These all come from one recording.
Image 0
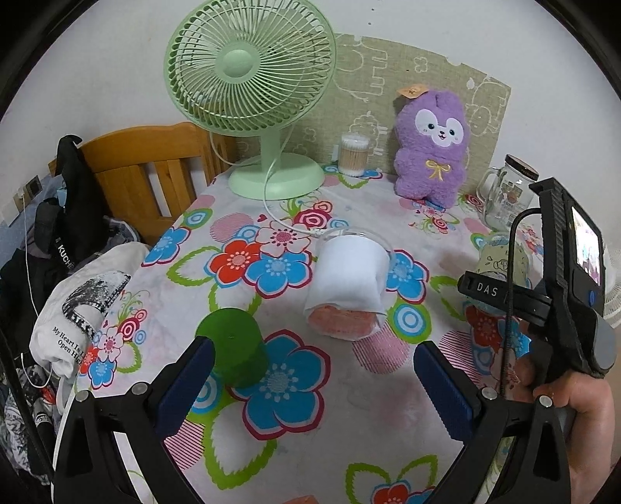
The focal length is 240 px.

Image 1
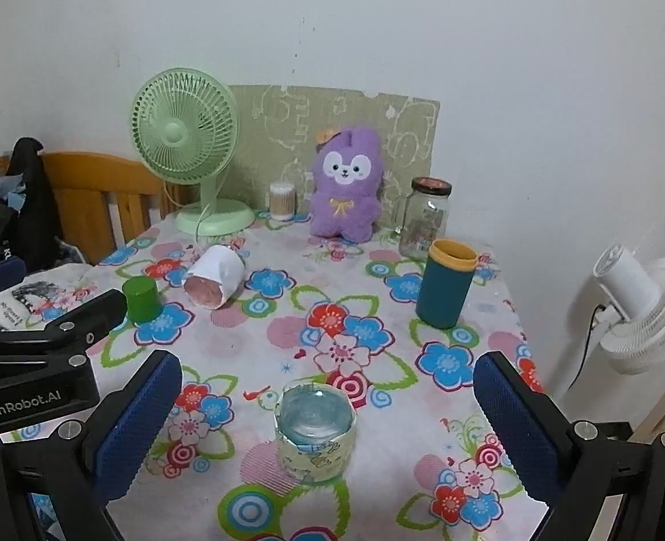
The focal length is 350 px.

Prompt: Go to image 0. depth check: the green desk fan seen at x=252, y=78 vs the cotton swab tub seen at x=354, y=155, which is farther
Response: the cotton swab tub

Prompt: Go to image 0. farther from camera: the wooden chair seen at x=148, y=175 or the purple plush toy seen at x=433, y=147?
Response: the wooden chair

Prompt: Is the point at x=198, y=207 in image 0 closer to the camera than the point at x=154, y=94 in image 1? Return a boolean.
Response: true

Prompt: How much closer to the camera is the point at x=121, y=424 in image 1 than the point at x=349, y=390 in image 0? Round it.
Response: 11 cm

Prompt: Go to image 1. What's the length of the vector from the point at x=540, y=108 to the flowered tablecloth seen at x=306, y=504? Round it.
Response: approx. 78 cm

